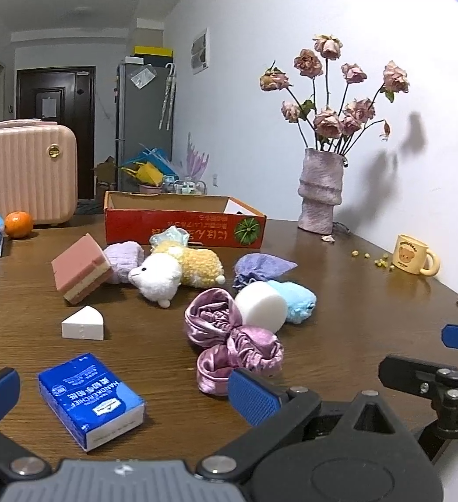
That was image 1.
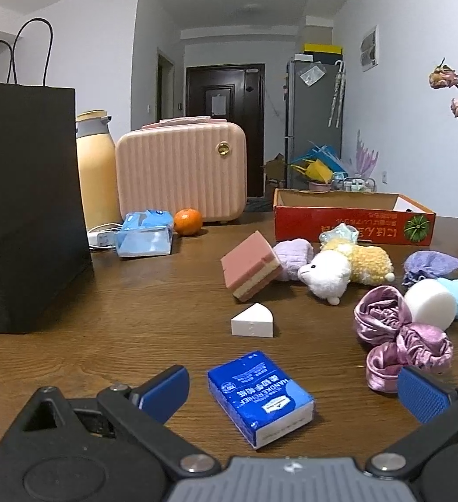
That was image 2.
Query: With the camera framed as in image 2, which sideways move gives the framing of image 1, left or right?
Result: Right
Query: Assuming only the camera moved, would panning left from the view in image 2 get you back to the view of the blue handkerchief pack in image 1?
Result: No
